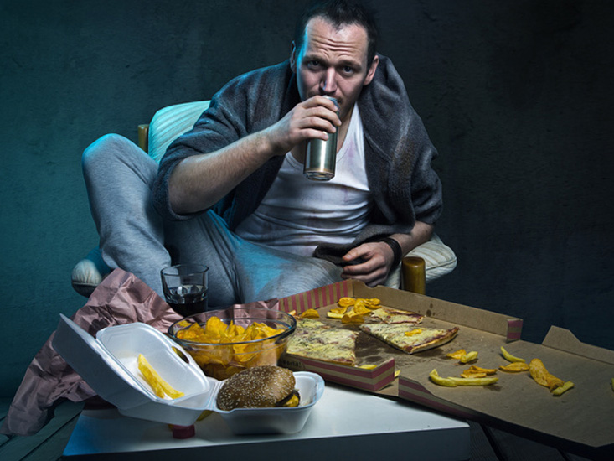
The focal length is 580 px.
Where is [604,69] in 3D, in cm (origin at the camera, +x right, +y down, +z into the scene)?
(135, -73, 264)

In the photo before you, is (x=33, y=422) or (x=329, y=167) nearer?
(x=33, y=422)

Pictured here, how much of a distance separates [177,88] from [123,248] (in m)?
1.14

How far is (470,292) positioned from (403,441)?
2076mm

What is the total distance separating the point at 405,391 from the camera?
2.91ft

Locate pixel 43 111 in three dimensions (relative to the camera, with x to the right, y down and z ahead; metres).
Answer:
(-1.09, -0.49, 2.41)

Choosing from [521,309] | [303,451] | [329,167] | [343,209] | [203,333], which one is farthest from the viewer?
[521,309]

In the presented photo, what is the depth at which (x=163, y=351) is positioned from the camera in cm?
89

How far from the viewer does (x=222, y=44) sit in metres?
2.47

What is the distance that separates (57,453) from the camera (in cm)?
195

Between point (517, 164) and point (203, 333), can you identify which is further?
point (517, 164)

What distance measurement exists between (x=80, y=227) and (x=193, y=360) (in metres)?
1.81

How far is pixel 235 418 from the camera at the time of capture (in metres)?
0.78

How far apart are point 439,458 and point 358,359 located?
0.28 meters

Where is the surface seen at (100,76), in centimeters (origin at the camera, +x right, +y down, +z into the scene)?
(-85, -63, 242)

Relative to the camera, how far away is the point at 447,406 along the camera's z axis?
33.6 inches

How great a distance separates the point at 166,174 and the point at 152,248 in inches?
8.0

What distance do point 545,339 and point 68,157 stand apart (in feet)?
6.69

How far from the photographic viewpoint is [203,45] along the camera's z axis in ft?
8.07

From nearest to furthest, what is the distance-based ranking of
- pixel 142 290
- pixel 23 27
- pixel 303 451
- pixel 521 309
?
pixel 303 451 < pixel 142 290 < pixel 23 27 < pixel 521 309

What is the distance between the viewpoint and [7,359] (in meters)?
2.54

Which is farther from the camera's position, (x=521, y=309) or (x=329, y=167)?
(x=521, y=309)

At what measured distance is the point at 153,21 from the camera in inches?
95.0
